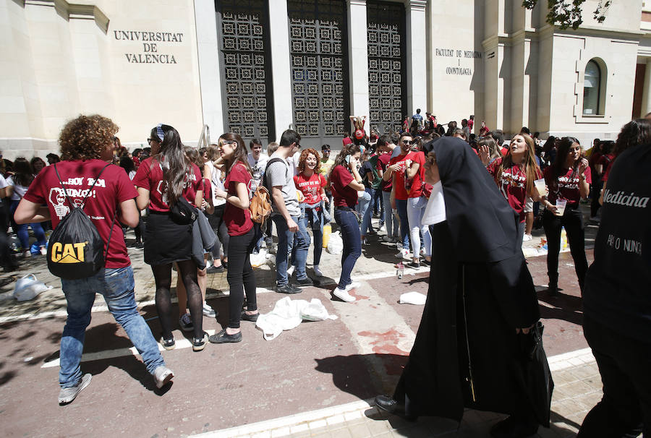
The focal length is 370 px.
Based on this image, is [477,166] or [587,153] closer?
[477,166]

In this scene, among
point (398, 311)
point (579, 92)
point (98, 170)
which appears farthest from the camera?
point (579, 92)

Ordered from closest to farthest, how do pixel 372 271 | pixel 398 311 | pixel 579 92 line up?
pixel 398 311
pixel 372 271
pixel 579 92

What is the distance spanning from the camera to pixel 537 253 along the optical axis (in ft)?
21.7

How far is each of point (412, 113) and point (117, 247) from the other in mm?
15082

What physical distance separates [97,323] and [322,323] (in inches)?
110

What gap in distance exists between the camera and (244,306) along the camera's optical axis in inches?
189

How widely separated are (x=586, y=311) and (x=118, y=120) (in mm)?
14760

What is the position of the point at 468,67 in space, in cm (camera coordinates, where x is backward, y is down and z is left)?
(-1675, -692, -652)

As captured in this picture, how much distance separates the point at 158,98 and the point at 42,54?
3.39m

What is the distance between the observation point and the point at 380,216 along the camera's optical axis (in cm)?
962

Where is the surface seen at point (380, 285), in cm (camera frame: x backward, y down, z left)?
(-532, 97, -80)

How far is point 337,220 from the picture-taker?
496cm

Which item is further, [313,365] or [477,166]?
[313,365]

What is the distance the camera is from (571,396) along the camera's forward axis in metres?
2.82

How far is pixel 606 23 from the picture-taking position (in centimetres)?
1619

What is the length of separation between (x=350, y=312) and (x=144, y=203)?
8.53 feet

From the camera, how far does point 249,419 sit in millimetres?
2736

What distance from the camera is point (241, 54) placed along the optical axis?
1454 cm

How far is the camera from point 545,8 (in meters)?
15.4

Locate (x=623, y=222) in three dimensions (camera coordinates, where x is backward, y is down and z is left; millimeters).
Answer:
(-1674, 15, -1358)

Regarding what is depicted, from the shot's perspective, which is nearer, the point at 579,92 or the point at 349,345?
the point at 349,345

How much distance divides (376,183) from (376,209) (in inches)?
78.7
